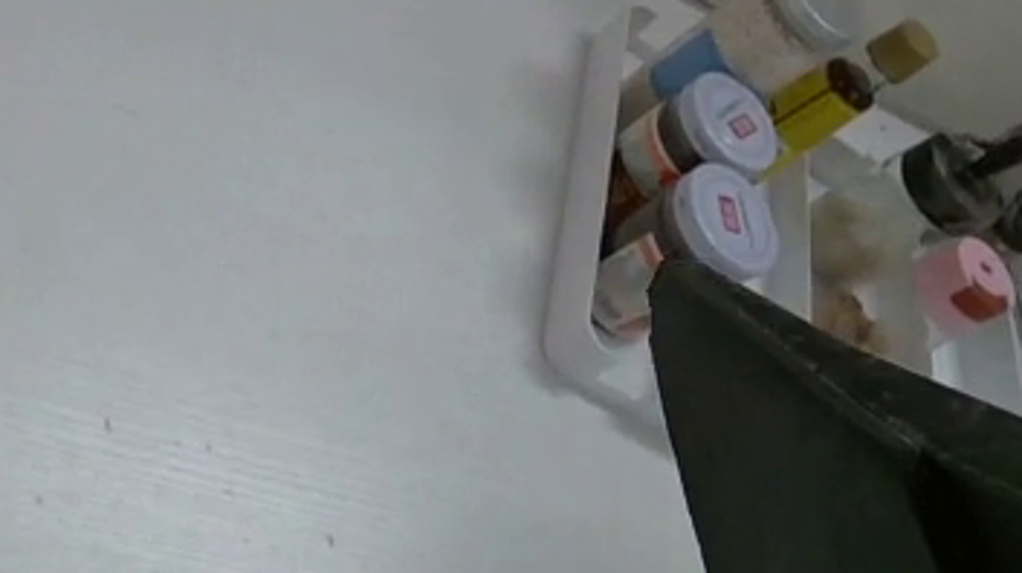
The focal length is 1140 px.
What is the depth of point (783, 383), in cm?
10.4
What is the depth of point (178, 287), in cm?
49.4
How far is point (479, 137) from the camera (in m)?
0.638
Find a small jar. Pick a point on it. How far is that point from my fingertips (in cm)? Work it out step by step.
Where the fingertips would meet: pixel (307, 285), depth ≈ 14.9 cm
Small jar: pixel (707, 218), depth ≈ 55.0 cm
Ahead = object depth − fingertip depth = 55.0 − 14.9 = 40.1 cm
Right of the fingertips ≈ 17.9 cm
Down from the fingertips ≈ 1.2 cm
Straight-line distance = √(ahead² + right² + down²) = √(40.1² + 17.9² + 1.2²) = 43.9 cm
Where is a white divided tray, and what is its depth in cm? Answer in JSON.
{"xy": [991, 363], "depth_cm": 77.5}
